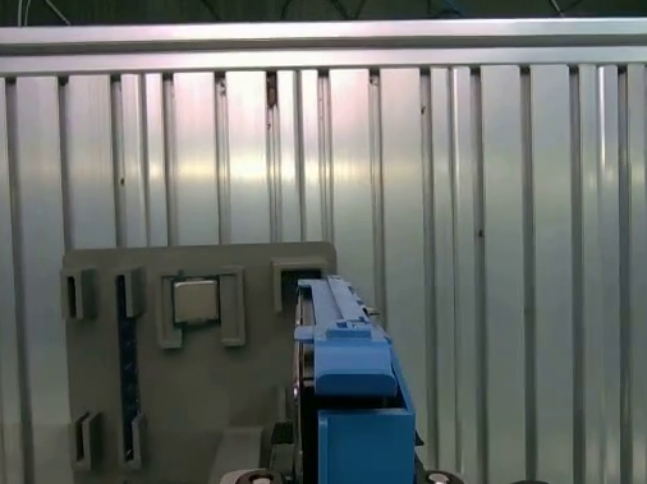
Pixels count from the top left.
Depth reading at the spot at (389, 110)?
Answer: Approximately 0.400 m
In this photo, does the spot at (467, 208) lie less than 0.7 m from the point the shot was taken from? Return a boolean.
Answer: True
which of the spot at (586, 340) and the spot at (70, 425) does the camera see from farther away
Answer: The spot at (586, 340)
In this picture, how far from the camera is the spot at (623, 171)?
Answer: Approximately 0.416 m
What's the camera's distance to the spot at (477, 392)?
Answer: Approximately 0.408 m
